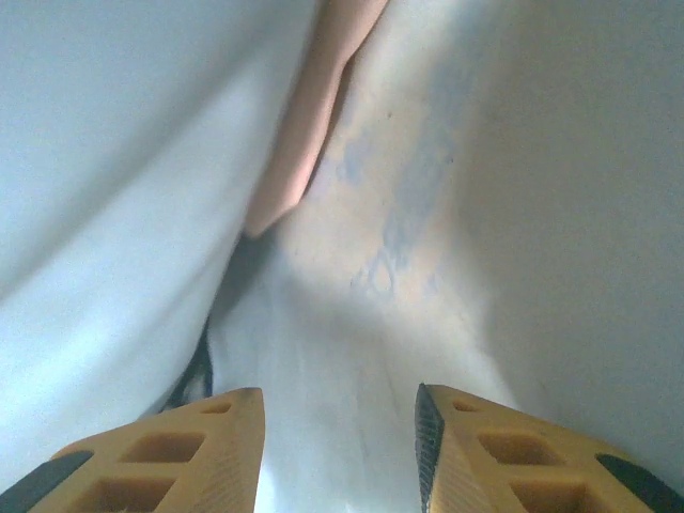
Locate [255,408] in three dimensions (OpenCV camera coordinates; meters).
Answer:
(-0.017, 0.032, 0.088)

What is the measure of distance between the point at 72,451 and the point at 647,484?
84mm

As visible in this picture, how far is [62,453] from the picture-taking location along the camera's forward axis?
0.064 m

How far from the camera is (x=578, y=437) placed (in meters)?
0.068

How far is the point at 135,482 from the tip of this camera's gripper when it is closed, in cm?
4.6

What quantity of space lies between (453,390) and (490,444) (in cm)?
1.7

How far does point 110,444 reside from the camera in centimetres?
6.7

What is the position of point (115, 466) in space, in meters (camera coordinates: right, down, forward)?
(-0.033, 0.031, 0.061)

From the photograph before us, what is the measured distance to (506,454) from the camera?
0.073 m

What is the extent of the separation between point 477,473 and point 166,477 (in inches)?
1.74

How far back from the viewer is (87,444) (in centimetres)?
6.7

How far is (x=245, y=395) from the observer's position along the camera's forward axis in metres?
0.085

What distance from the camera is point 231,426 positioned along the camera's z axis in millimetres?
72

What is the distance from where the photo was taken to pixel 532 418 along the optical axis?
0.075 meters

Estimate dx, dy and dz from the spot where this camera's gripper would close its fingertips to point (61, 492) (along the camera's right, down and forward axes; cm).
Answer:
(-3.7, -0.2, -3.9)

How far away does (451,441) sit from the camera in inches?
2.74

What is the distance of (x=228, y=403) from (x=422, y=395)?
40mm

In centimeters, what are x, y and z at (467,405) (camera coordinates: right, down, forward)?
(2.5, 2.9, 8.1)

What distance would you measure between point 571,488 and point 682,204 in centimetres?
4.6
